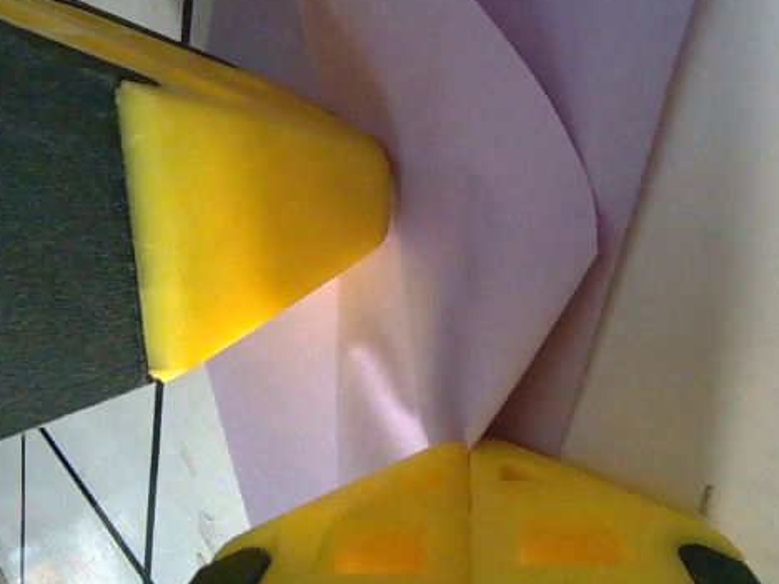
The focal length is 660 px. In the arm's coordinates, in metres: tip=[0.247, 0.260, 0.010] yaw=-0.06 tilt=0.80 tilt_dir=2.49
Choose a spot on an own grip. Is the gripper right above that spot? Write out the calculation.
Own grip: pixel (468, 458)
Spot straight below the gripper: (481, 470)
Offset right in the picture ≈ 0.006 m
Offset up in the picture ≈ 0.006 m
Picture right, in the arm's axes = (cos(yaw), sin(yaw)) = (cos(-0.06), sin(-0.06)) = (0.998, -0.060)
Picture up, in the arm's axes = (-sin(yaw), cos(yaw)) = (0.060, 0.998)
Move = offset right · picture right + offset up · picture up = 0.006 · (0.998, -0.060) + 0.006 · (0.060, 0.998) = (0.006, 0.006) m
New position = tip + move = (0.247, 0.260) + (0.006, 0.006) = (0.253, 0.266) m
Distance to move = √(0.006² + 0.006²) = 0.008 m
Lined up (within 0.02 m)? 0.008 < 0.02, so yes
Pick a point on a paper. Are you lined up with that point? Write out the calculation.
Paper: pixel (471, 212)
Spot straight below the gripper: (481, 470)
Offset right in the picture ≈ 0.002 m
Offset up in the picture ≈ 0.037 m
Picture right, in the arm's axes = (cos(yaw), sin(yaw)) = (cos(-0.06), sin(-0.06)) = (0.998, -0.060)
Picture up, in the arm's axes = (-sin(yaw), cos(yaw)) = (0.060, 0.998)
Move = offset right · picture right + offset up · picture up = 0.002 · (0.998, -0.060) + 0.037 · (0.060, 0.998) = (0.004, 0.037) m
New position = tip + move = (0.247, 0.260) + (0.004, 0.037) = (0.251, 0.297) m
Distance to move = √(0.004² + 0.037²) = 0.037 m
Lined up (within 0.02 m)? 0.037 ≥ 0.02, so no
